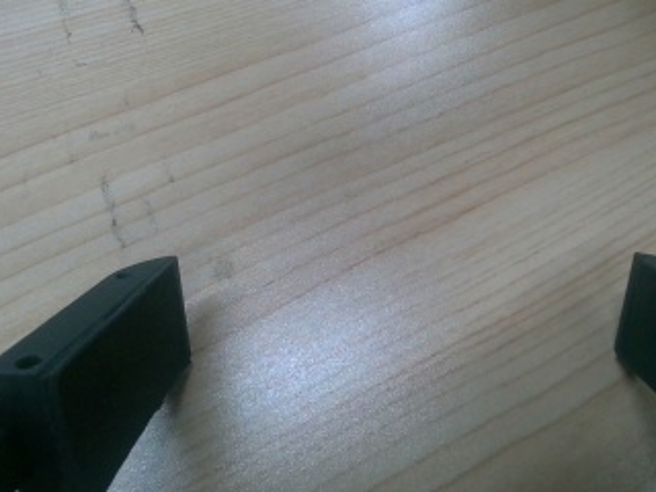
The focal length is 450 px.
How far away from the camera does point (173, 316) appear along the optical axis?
0.272ft

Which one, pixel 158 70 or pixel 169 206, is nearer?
pixel 169 206

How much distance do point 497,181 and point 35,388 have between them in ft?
0.350

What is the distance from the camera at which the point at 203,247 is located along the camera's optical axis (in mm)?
114

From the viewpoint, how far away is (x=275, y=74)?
5.39 inches

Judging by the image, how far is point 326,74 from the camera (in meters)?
0.136

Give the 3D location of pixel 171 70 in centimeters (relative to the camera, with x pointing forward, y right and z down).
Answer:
(14.0, -4.8, -5.4)

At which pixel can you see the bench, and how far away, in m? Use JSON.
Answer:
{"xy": [331, 154], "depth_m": 0.123}

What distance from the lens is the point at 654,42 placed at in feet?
0.443

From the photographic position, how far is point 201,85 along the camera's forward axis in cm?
13.7

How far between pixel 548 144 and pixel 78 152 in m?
0.132

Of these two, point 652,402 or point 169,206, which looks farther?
point 169,206

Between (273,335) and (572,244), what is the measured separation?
0.077 m

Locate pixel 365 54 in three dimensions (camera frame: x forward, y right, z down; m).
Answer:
(0.139, 0.012, -0.060)

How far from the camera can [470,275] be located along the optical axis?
0.348 feet

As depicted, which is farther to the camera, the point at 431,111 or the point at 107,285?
the point at 431,111

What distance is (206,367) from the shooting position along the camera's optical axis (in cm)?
10.1

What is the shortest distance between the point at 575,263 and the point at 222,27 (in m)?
0.129
